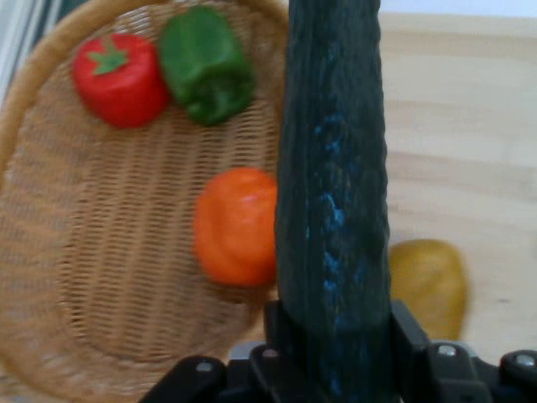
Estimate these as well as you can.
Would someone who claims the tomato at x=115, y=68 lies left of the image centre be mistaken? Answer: no
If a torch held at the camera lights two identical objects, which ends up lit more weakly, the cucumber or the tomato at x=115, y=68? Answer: the tomato
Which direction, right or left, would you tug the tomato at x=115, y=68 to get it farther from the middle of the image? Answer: left
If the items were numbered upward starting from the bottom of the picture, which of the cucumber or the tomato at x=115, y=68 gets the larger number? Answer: the tomato
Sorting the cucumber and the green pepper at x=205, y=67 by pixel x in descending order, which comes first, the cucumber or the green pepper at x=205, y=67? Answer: the cucumber
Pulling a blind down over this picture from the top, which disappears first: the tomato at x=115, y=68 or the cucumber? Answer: the tomato
